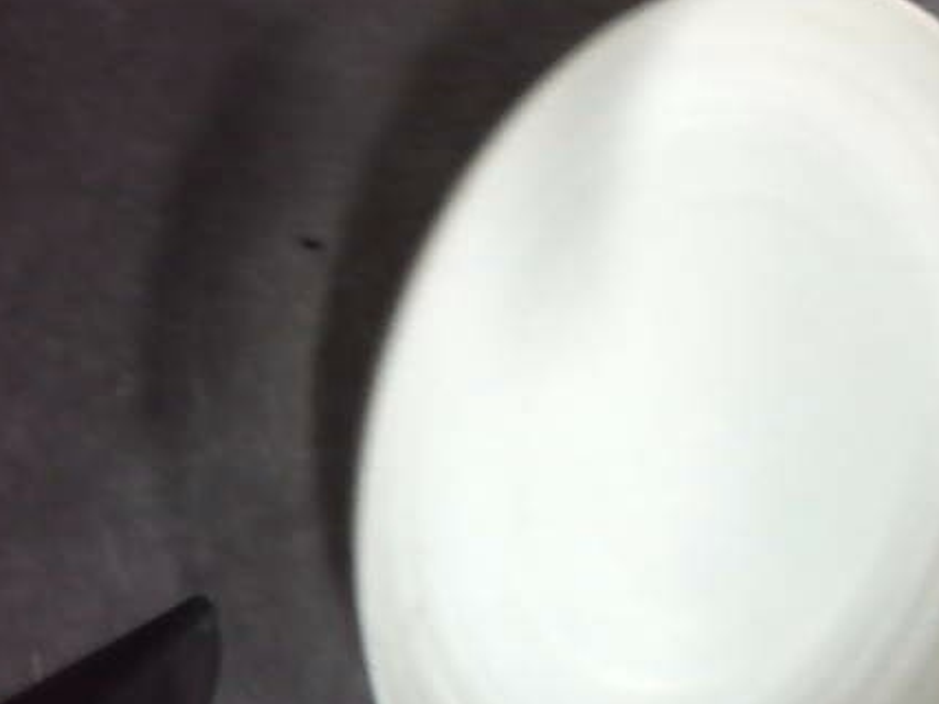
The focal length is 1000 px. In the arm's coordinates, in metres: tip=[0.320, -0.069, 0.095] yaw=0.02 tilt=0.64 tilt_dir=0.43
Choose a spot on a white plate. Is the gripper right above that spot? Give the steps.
White plate: pixel (717, 432)
Spot straight below the gripper: (395, 515)
Gap right in the picture ≈ 0.086 m
Gap up in the picture ≈ 0.004 m
Picture right, in the arm's axes = (cos(yaw), sin(yaw)) = (cos(0.02), sin(0.02)) = (1.000, 0.020)
Picture up, in the arm's axes = (-sin(yaw), cos(yaw)) = (-0.020, 1.000)
Move = gap right × picture right + gap up × picture up = 0.086 × (1.000, 0.020) + 0.004 × (-0.020, 1.000) = (0.086, 0.006) m
New position = tip + move = (0.320, -0.069) + (0.086, 0.006) = (0.406, -0.063) m
Length of the move = √(0.086² + 0.006²) = 0.086 m
Lined up (within 0.02 m)? 0.086 ≥ 0.02, so no
